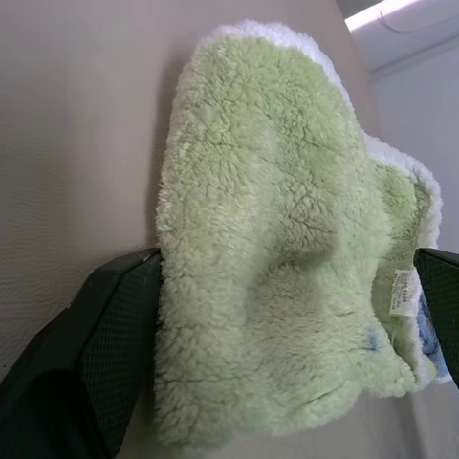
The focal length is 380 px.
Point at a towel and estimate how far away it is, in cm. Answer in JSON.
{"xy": [294, 219], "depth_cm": 11.4}
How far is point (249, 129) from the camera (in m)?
0.10
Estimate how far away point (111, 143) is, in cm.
9.8
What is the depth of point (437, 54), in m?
0.75
